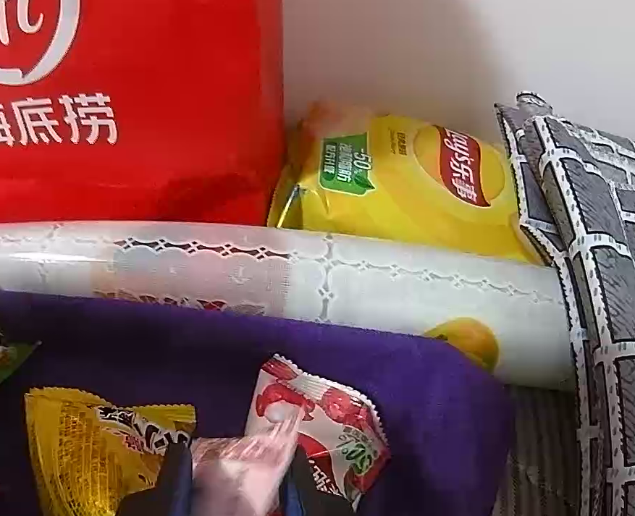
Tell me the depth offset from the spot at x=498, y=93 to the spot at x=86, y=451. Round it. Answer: Around -0.16 m.
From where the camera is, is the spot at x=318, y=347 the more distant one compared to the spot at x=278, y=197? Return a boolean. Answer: False
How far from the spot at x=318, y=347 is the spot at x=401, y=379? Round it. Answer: Around 0.04 m.
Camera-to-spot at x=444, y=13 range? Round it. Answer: Around 0.24 m.
